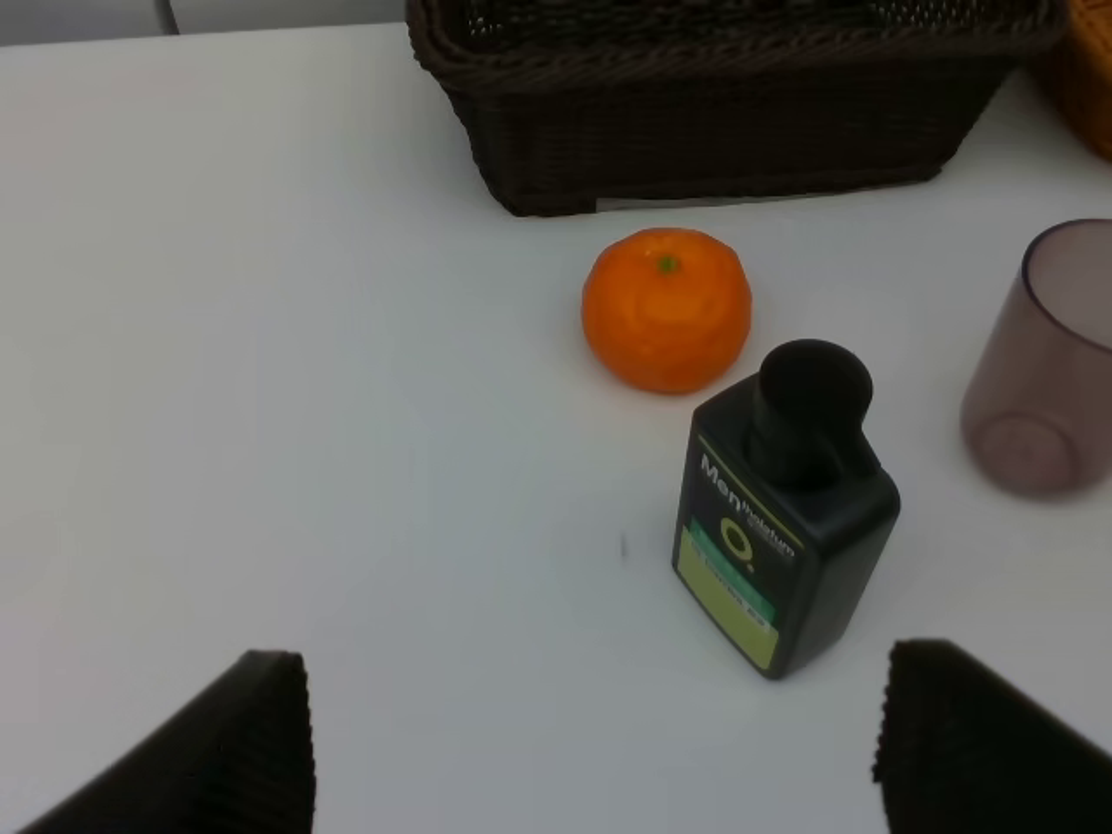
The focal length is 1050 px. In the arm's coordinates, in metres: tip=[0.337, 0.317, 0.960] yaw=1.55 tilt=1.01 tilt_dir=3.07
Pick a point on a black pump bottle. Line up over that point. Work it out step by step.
Black pump bottle: pixel (782, 523)
Where the gripper would land: below the image
Gap right in the image ≈ 0.076 m
Gap up in the image ≈ 0.110 m
Image right, in the arm's axes = (cos(yaw), sin(yaw)) = (cos(1.55), sin(1.55)) = (0.021, 1.000)
Image up, in the arm's axes = (-sin(yaw), cos(yaw)) = (-1.000, 0.021)
Move = gap right × image right + gap up × image up = 0.076 × (0.021, 1.000) + 0.110 × (-1.000, 0.021) = (-0.108, 0.078) m
New position = tip + move = (0.337, 0.317) + (-0.108, 0.078) = (0.229, 0.395) m
Length of the move = √((-0.108)² + 0.078²) = 0.133 m
Lined up before the move (within 0.02 m)? 0.133 ≥ 0.02, so no
